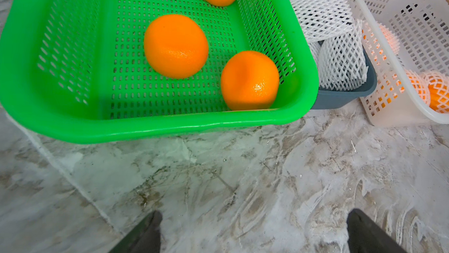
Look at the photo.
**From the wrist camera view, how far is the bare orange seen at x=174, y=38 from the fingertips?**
20.1 cm away.

